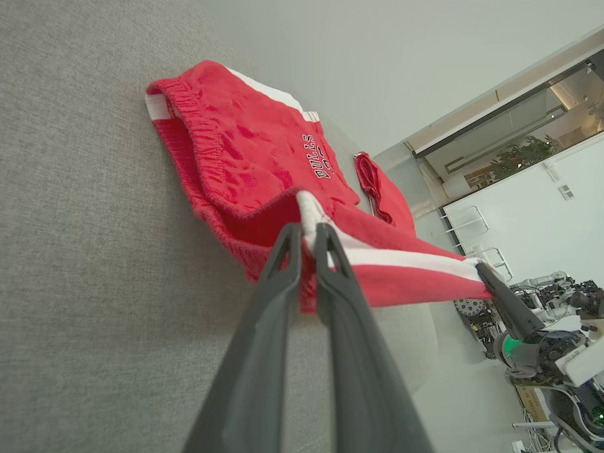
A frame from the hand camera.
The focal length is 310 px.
depth of the spot at (44, 99)
Roughly is fine.
Approx. 6 inches
Looking from the camera, how much further away is the spot at (508, 153) than the spot at (352, 25)? Roughly is fine.
Approx. 120 inches
distance camera the spot at (522, 101)
Roughly is fine.
Approx. 146 inches
Camera-to-spot at (144, 97) range? Roughly is fine.
Approx. 8 inches
Order the spot at (181, 283) and the spot at (598, 226) by distance to the camera: which is closest?
The spot at (181, 283)
So how far is the spot at (508, 153) from the spot at (598, 226)? Roughly is fine.
Approx. 51 inches
